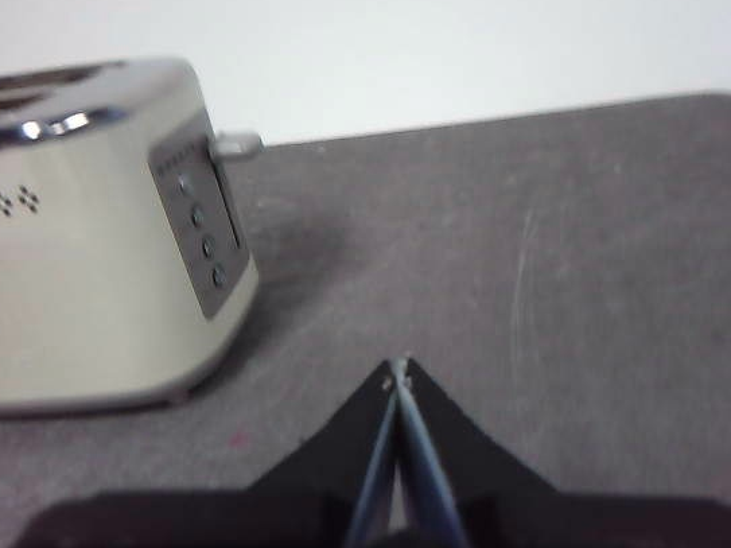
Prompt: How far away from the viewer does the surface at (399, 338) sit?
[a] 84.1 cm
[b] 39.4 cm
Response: [b]

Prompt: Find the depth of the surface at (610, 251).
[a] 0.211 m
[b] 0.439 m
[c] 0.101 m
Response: [b]

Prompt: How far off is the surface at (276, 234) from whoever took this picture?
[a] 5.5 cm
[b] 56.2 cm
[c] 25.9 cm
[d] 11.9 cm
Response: [b]

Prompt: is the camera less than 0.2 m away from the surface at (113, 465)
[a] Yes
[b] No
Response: [b]

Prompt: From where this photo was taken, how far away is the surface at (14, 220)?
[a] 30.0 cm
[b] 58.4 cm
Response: [a]

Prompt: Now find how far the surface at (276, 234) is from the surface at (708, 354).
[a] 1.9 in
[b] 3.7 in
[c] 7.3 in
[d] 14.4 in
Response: [d]

